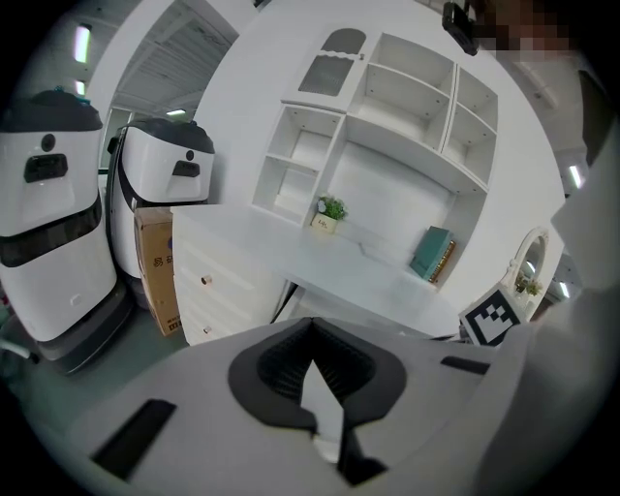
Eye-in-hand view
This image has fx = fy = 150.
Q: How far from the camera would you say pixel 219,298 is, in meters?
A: 0.343
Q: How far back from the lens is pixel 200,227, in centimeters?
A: 29.4
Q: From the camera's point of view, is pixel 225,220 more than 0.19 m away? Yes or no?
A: Yes
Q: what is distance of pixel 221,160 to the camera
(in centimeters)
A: 87.2
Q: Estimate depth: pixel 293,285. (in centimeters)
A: 30.5
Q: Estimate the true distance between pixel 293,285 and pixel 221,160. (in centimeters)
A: 109.5
